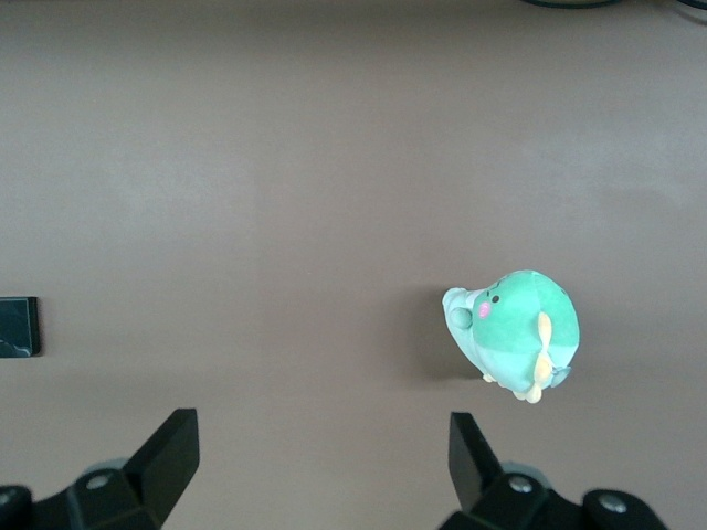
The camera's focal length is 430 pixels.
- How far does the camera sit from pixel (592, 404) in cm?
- 59 cm
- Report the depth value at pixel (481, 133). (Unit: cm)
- 57 cm
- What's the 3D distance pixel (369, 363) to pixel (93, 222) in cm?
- 43 cm
